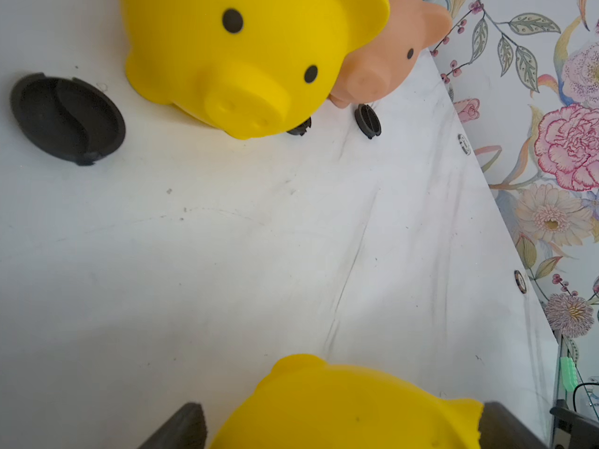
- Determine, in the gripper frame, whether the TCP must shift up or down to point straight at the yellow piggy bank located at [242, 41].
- In the tool frame, the vertical direction toward the yellow piggy bank located at [242, 41] is up.
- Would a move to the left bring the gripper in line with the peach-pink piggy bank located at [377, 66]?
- no
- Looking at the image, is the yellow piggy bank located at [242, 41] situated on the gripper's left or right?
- My answer: left.
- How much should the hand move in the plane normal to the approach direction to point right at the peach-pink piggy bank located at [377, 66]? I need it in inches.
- In the tool frame, pointing the fingers straight at the peach-pink piggy bank located at [377, 66] calls for a shift of 1.0 in to the right and 3.6 in up.
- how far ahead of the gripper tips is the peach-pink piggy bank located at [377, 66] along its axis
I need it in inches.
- 7.6 in more.
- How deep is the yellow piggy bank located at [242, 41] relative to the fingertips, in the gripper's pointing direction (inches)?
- The yellow piggy bank located at [242, 41] is 3.0 in ahead.
